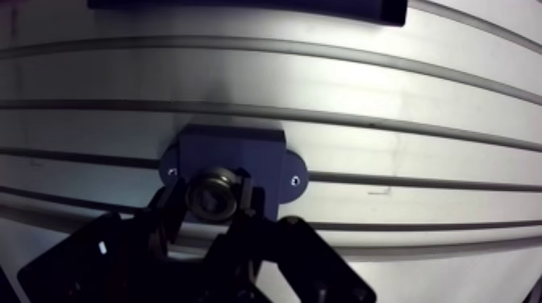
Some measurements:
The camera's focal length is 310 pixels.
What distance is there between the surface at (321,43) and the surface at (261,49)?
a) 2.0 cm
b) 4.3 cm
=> b
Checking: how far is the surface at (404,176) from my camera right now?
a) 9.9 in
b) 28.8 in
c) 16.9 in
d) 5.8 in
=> a
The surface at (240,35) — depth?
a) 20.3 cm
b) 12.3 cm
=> a
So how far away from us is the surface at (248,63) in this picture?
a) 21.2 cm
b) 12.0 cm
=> a
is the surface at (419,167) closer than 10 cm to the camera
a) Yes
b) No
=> b
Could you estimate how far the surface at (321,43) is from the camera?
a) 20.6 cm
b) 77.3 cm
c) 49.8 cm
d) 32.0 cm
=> a
